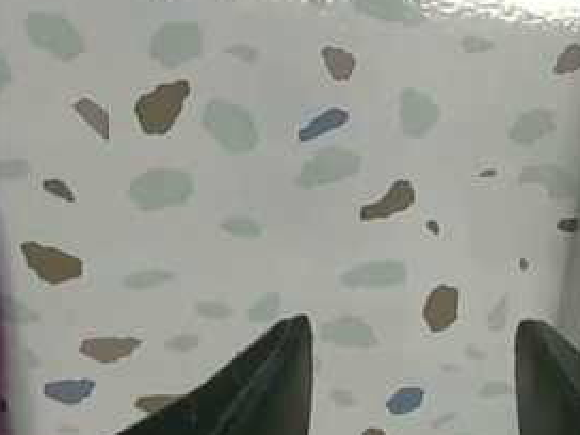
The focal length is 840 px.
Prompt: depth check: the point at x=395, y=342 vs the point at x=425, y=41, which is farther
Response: The point at x=395, y=342.

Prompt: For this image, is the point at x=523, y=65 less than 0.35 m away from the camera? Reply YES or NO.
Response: YES.

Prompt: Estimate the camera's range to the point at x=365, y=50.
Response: Around 0.235 m.

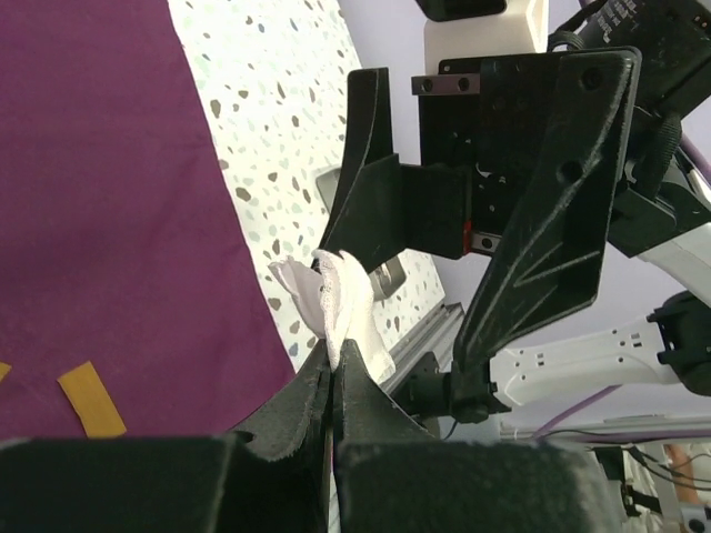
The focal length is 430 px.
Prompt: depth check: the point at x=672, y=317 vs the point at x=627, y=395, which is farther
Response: The point at x=627, y=395.

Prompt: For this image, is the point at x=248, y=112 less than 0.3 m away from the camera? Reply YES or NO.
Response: NO.

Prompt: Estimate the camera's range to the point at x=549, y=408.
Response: Around 0.843 m.

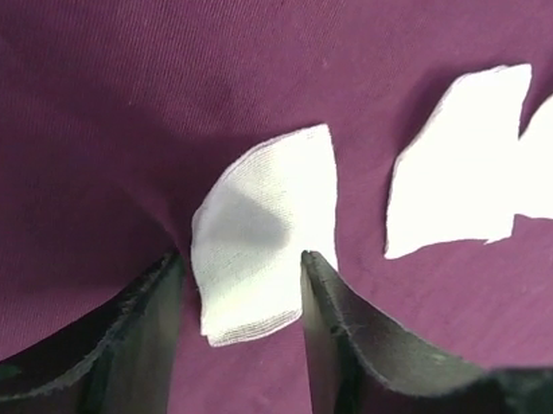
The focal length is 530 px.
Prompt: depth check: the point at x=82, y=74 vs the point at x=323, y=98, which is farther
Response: The point at x=323, y=98.

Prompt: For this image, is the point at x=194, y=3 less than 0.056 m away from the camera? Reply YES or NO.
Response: NO.

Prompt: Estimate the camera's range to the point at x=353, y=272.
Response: Around 0.187 m.

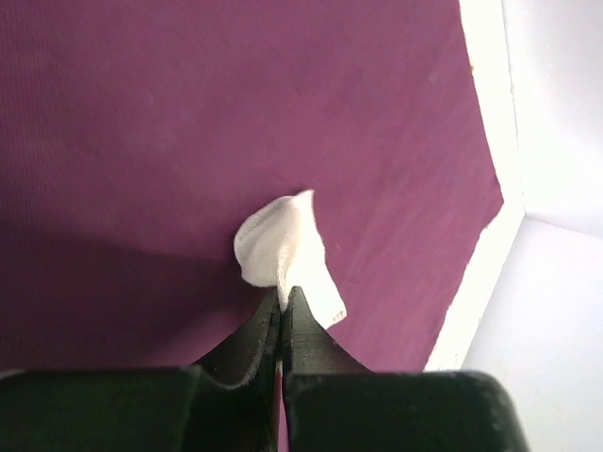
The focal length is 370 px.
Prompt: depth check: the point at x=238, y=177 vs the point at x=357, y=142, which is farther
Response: The point at x=357, y=142.

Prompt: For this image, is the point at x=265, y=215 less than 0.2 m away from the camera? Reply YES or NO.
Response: YES.

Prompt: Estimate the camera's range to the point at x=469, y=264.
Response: Around 0.504 m.

